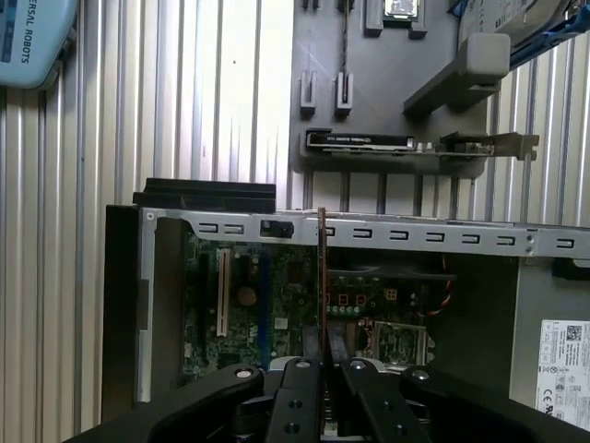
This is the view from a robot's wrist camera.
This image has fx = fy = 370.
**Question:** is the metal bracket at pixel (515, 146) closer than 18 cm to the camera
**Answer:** no

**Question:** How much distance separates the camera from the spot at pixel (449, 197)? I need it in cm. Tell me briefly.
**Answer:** The camera is separated from the spot at pixel (449, 197) by 39.1 cm.

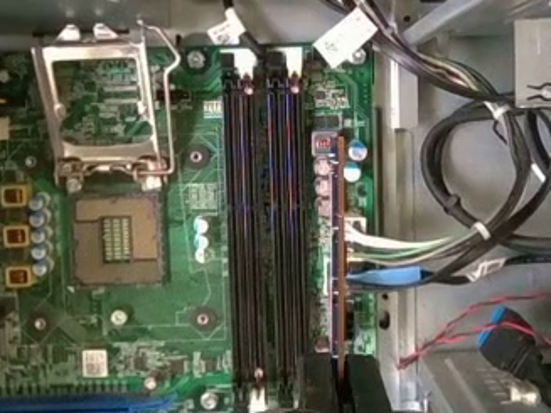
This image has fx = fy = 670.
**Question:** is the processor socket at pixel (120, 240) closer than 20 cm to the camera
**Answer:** no

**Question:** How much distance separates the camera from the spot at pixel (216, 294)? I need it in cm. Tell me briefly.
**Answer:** The camera is separated from the spot at pixel (216, 294) by 31.1 cm.

